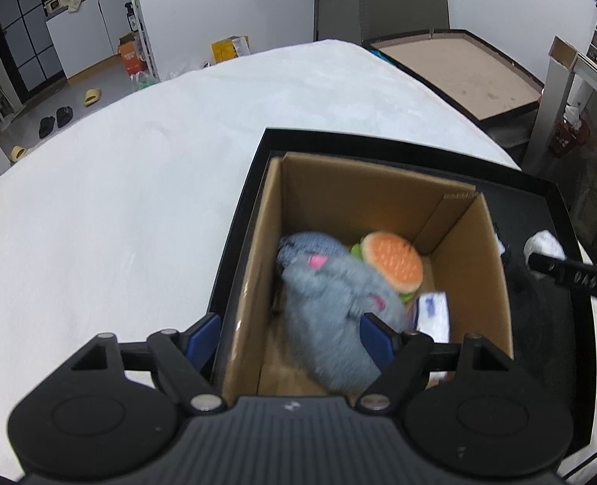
Compute the depth of the white-and-blue packet at (434, 312) in camera coordinates.
[A] 48 millimetres
[B] 144 millimetres
[C] 83 millimetres
[D] 27 millimetres
Answer: [B] 144 millimetres
Which one is closer to the lens, the cardboard box at (469, 239) or the black tray at (535, 192), in this image?
[A] the black tray
[B] the cardboard box
Answer: [B] the cardboard box
How far away does the burger plush at (391, 258) sit from the point where this was shot?
[A] 204 millimetres
[B] 121 millimetres
Answer: [A] 204 millimetres
